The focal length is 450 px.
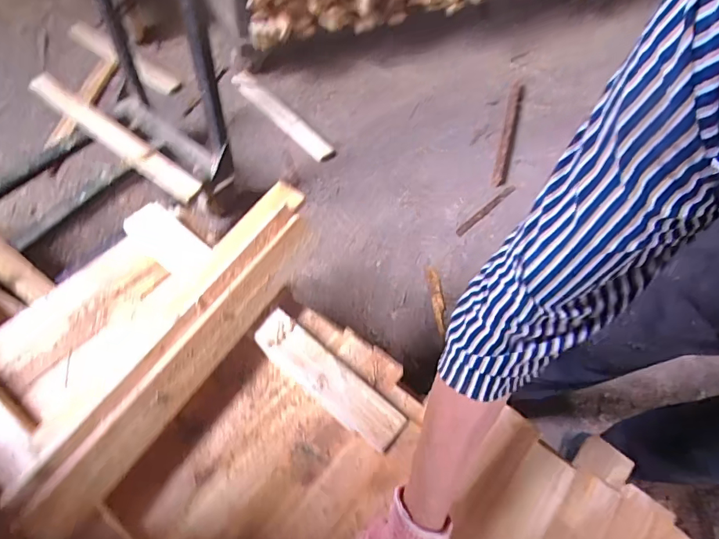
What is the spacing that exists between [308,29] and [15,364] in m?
1.316

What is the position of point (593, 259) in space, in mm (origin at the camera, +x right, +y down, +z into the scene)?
(140, -5, 284)

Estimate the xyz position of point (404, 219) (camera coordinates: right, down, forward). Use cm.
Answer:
(12.3, -13.8, 129.3)

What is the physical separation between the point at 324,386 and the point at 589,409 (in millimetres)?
839

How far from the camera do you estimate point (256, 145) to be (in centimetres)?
140.7

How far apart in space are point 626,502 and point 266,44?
5.040 ft

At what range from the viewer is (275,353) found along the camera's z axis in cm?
60.2

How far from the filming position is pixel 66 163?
1.235m

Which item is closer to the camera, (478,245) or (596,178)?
(596,178)

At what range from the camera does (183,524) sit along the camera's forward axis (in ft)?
1.680

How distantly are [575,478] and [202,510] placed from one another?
437 mm

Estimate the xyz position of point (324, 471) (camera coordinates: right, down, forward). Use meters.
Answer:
(-0.045, 0.256, 0.560)

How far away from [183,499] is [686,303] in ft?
2.146

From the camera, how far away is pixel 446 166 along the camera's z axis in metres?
1.426

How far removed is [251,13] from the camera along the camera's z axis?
144.9 cm

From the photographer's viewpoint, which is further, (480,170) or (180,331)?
(480,170)

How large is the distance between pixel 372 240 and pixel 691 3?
3.511ft

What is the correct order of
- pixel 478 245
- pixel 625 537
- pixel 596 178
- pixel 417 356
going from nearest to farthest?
pixel 596 178
pixel 625 537
pixel 417 356
pixel 478 245

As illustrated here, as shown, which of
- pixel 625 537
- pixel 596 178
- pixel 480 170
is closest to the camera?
pixel 596 178

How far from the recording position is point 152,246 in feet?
2.292

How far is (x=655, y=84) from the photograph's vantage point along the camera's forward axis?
0.704 ft

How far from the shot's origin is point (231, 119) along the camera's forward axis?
1577 millimetres
